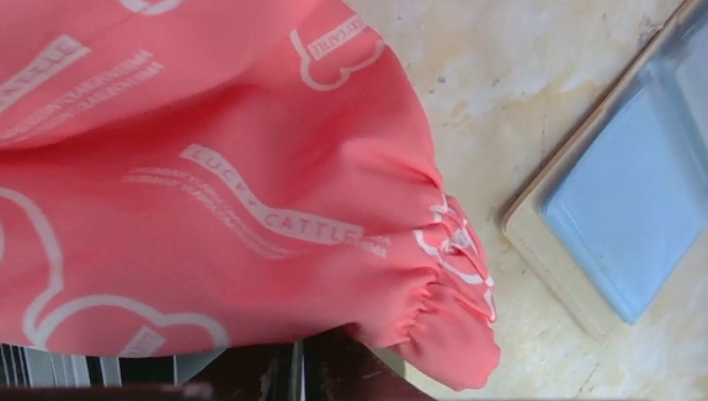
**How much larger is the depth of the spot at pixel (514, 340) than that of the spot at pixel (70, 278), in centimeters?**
15.5

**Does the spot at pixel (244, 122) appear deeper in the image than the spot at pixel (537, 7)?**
no

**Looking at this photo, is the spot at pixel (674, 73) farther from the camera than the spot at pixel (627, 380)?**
no

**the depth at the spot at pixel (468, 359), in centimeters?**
10.8

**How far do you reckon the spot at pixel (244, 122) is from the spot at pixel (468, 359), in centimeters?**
6.9

